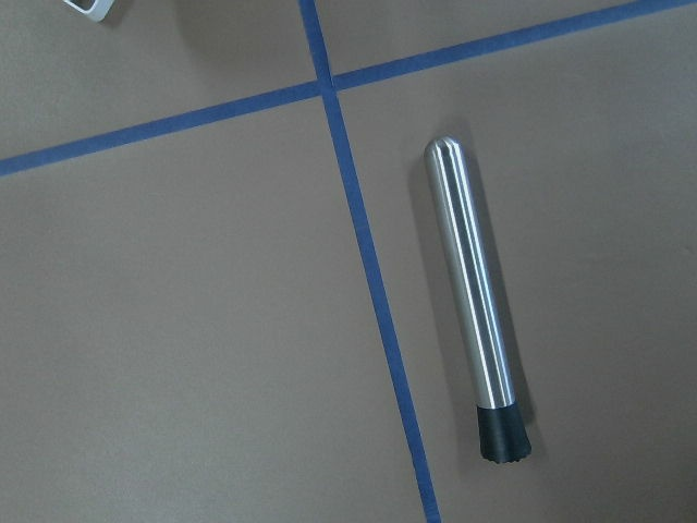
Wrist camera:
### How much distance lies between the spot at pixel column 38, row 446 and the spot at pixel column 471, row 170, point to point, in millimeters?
344

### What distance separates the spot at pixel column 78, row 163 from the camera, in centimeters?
32

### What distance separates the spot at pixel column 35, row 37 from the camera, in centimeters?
32

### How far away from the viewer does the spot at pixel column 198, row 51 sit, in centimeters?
32

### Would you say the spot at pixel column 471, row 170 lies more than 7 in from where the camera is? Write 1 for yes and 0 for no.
1

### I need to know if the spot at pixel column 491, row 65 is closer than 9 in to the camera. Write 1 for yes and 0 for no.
0

